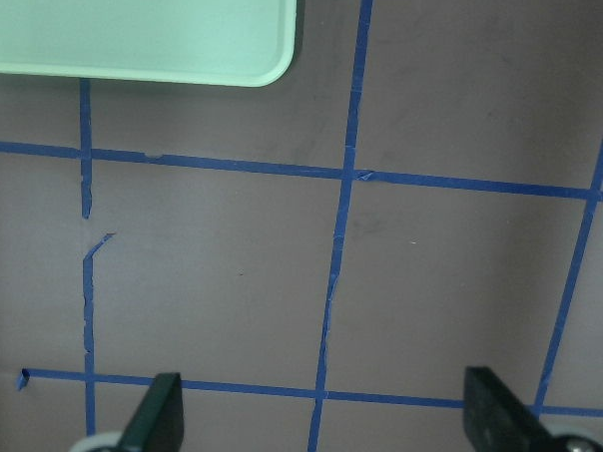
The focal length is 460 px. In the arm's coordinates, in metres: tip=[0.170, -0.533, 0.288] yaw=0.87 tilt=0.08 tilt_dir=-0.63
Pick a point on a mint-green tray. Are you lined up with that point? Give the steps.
Mint-green tray: pixel (214, 28)
Going straight down, the gripper lands at: (298, 217)
Gap right in the image ≈ -0.069 m
Gap up in the image ≈ 0.171 m
Image right, in the arm's axes = (cos(yaw), sin(yaw)) = (cos(0.87), sin(0.87)) = (0.645, 0.764)
Image up, in the arm's axes = (-sin(yaw), cos(yaw)) = (-0.764, 0.645)
Move = gap right × image right + gap up × image up = -0.069 × (0.645, 0.764) + 0.171 × (-0.764, 0.645) = (-0.175, 0.058) m
Target = tip + move = (0.170, -0.533) + (-0.175, 0.058) = (-0.005, -0.475) m
Distance to move = √((-0.175)² + 0.058²) = 0.184 m
Lined up (within 0.02 m)? 0.184 ≥ 0.02, so no
